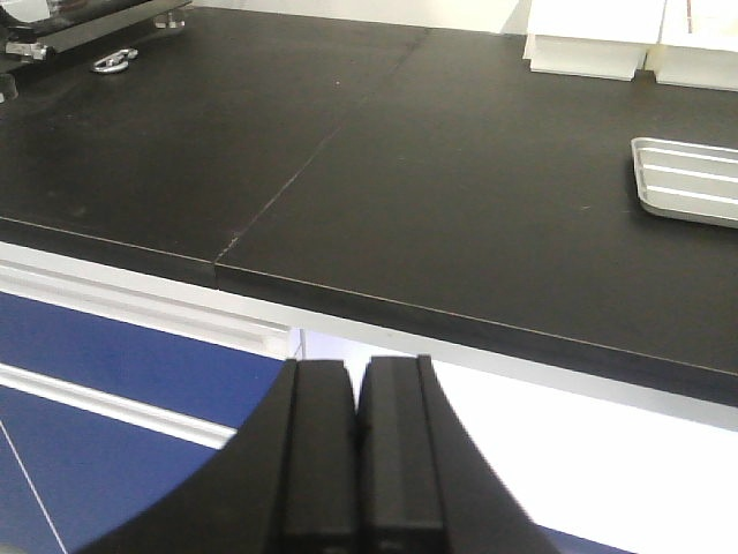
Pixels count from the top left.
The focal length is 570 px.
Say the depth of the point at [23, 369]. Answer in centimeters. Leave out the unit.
61.3
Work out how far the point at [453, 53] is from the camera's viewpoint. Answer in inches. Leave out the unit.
32.6
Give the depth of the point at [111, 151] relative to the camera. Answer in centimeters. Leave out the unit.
55.6
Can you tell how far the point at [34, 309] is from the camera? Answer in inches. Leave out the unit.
21.5
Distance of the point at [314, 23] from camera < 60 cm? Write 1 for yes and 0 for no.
0
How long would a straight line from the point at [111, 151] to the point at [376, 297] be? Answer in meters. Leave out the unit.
0.335
